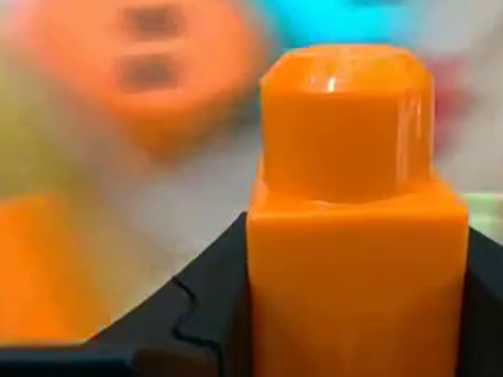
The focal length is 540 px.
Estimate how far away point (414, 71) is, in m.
0.082
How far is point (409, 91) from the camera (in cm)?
7.9
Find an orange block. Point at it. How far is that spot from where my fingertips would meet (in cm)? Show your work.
Where the fingertips would meet: pixel (337, 232), depth ≈ 11.0 cm
Orange block: pixel (358, 217), depth ≈ 7.6 cm
Ahead = object depth − fingertip depth = 7.6 − 11.0 = -3.4 cm
Right of the fingertips ≈ 0.0 cm
Down from the fingertips ≈ -0.8 cm
Straight-line distance = √(ahead² + right² + down²) = √((-3.4)² + 0.0² + (-0.8)²) = 3.5 cm
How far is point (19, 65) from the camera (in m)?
0.269
